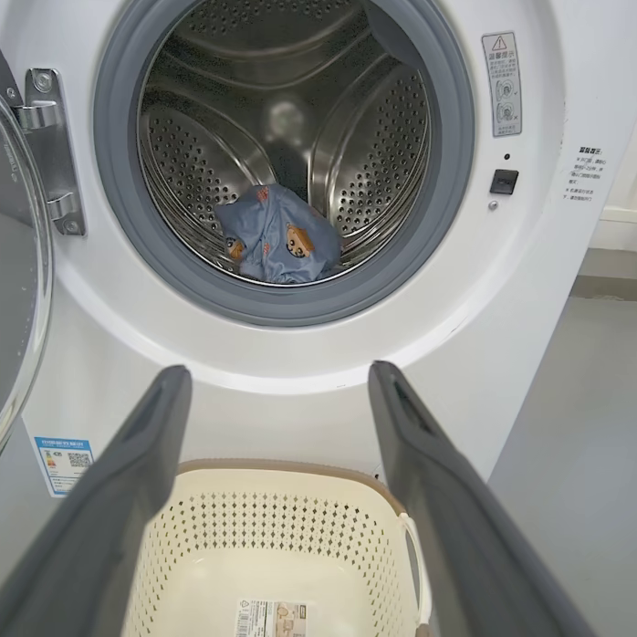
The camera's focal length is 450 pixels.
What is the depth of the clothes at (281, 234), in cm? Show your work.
Physical size ≈ 13.0 cm
Endpoints: (234, 256), (322, 216)
Apparent size = sqrt((322 - 234)^2 + (256 - 216)^2) = 97 px
Depth = focal length * physical size / apparent size = 450 * 13.0 / 97 = 60.3 cm
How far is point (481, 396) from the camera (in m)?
0.495
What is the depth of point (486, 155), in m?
0.381
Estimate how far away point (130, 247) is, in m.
0.417
